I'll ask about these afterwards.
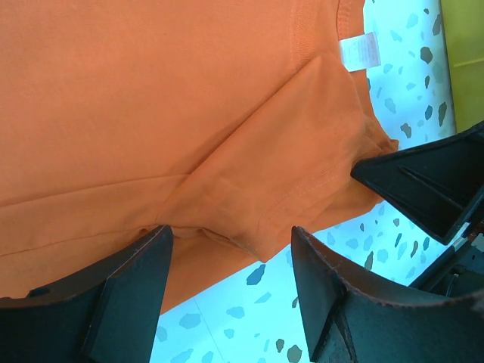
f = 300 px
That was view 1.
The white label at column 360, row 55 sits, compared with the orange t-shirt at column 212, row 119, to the right in the photo.
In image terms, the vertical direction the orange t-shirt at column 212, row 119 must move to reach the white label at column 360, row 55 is up.
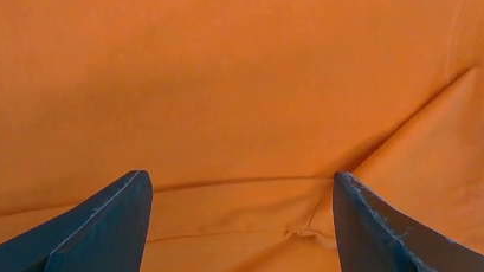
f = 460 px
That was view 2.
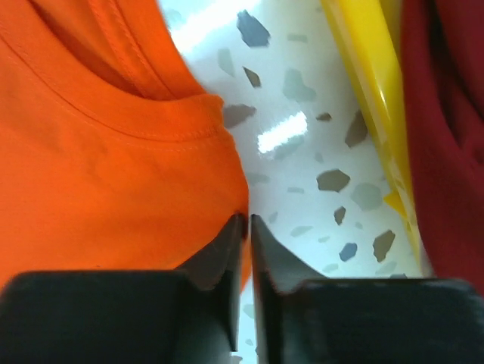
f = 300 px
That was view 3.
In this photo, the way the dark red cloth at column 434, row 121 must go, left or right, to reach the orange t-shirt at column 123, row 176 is left.
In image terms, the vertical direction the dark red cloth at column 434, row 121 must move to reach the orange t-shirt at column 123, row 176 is down.
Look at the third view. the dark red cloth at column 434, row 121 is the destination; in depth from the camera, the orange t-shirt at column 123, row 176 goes closer
